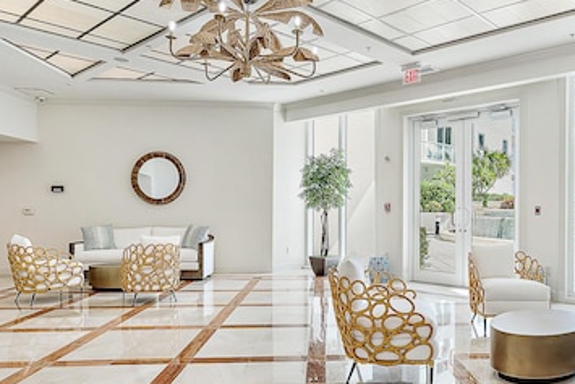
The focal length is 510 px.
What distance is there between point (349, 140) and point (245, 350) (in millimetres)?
6462

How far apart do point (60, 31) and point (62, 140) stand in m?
4.25

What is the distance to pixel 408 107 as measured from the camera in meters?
8.50

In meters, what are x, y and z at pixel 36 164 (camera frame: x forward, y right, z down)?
(10.10, -4.57, -0.49)

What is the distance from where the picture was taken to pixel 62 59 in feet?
24.9

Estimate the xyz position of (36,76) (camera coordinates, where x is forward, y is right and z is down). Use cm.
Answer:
(837, -376, -174)

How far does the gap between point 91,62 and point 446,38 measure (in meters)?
4.98

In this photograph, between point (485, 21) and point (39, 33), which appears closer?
point (485, 21)

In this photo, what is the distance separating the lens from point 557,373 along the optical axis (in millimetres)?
3347

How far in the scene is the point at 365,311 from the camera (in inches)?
134

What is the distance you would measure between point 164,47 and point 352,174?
4.79 m

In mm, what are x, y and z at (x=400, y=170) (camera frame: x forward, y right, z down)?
(8571, 1979, -359)

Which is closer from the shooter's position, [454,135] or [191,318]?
[191,318]

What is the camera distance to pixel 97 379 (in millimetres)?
3861

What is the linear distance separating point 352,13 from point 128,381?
399cm

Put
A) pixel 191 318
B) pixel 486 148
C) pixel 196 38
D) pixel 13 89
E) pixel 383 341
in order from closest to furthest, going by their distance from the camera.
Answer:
pixel 383 341 < pixel 196 38 < pixel 191 318 < pixel 486 148 < pixel 13 89

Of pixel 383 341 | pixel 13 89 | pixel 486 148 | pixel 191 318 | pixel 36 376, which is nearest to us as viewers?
pixel 383 341

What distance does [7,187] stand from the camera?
10090 mm

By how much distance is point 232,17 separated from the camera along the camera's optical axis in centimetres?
455

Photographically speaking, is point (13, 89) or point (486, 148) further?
point (13, 89)

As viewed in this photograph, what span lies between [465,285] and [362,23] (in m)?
4.45

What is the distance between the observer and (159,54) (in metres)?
6.98

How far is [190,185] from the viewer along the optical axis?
393 inches
